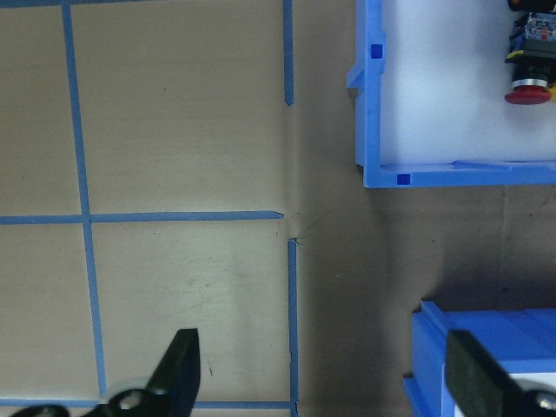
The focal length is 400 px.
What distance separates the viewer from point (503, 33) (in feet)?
1.389

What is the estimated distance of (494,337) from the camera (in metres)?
0.395

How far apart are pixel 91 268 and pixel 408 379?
406 mm

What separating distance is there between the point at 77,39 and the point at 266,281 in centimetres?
34.7

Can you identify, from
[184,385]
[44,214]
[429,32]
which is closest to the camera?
[184,385]

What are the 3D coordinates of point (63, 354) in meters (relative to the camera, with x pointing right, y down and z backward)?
(-0.275, 0.184, -0.506)

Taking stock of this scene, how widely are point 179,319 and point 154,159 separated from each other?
0.195 metres

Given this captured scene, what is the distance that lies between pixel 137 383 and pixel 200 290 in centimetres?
15.0

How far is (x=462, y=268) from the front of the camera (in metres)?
0.466

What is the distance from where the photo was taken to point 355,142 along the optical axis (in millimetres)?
449

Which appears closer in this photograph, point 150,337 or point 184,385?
point 184,385

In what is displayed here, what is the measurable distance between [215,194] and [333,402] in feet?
0.970

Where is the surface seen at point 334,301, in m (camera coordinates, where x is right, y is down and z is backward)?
(0.062, 0.110, -0.479)

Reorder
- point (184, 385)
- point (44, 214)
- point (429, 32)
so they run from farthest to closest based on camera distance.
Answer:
point (44, 214) > point (429, 32) > point (184, 385)

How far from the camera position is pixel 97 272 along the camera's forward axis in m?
0.487

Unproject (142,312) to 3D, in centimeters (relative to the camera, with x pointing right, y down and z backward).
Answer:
(-17.0, 12.7, -49.2)

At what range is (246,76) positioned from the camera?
44.4cm

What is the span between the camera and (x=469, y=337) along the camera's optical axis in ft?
0.430

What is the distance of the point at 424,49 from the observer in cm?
43.0

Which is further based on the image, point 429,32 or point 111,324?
point 111,324

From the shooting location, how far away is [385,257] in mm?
469

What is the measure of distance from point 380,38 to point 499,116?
0.207m

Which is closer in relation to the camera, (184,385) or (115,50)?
(184,385)
